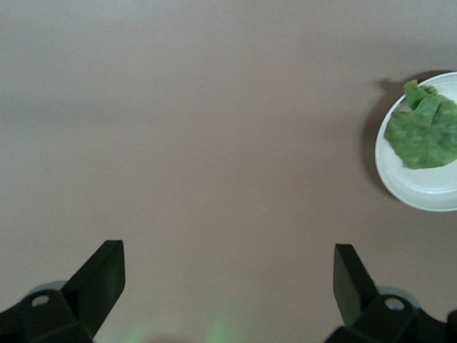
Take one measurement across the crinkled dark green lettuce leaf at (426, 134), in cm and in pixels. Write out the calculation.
True size ≈ 10.7 cm
Edges: (411, 169), (444, 96)
Size in the image = √((444 − 411)² + (169 − 96)²) = 80 px
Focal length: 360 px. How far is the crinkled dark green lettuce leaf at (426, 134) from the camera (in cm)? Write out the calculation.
Distance = focal length × true size / size in the image = 360 × 10.7 / 80 = 48.1 cm
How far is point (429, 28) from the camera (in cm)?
45.0
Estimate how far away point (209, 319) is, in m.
0.61
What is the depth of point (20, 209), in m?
0.56
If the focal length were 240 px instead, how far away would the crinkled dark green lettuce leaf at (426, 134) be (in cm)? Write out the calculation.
Distance = focal length × true size / size in the image = 240 × 10.7 / 80 = 32.1 cm
